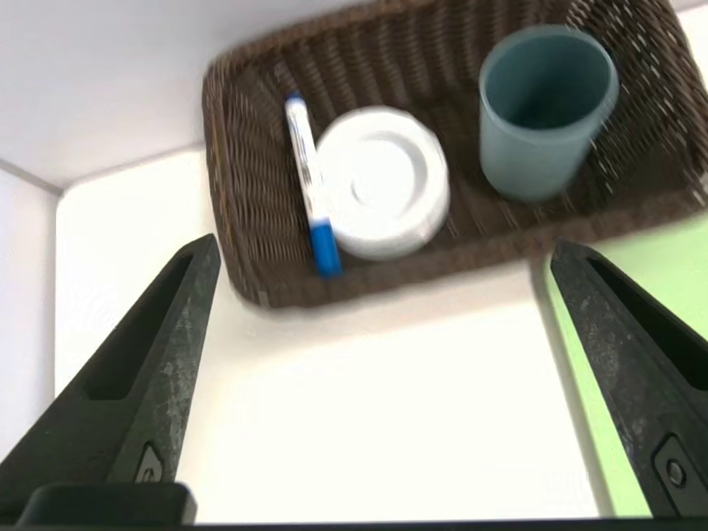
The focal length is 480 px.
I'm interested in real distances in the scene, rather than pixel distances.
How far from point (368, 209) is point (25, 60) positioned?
0.266 meters

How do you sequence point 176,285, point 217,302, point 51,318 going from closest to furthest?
point 176,285 < point 217,302 < point 51,318

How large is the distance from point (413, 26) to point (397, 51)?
23 mm

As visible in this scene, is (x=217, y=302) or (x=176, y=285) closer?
(x=176, y=285)

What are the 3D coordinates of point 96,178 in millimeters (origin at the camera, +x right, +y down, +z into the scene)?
(-264, -90, 485)

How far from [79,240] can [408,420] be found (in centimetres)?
36.1

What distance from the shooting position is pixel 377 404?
0.362 m

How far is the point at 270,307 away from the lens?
29.7 centimetres

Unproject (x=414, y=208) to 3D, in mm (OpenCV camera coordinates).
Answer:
(45, -42, 352)

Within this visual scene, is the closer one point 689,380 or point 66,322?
point 689,380

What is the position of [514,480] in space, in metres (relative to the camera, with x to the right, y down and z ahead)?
(0.111, 0.149, 0.327)

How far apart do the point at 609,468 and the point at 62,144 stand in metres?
0.514

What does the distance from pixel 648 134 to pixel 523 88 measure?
8.6 centimetres

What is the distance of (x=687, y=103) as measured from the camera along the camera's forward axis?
0.271m

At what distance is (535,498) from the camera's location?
0.321 m

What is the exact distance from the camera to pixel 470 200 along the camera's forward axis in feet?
1.251

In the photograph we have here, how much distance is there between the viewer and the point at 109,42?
1.090 feet

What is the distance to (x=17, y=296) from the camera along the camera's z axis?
408 mm

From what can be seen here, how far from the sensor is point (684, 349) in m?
0.086

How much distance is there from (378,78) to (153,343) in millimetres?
342

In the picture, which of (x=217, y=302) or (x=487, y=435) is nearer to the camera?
(x=487, y=435)

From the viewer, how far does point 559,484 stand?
0.321 meters

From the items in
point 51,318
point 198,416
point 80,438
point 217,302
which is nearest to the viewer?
point 80,438
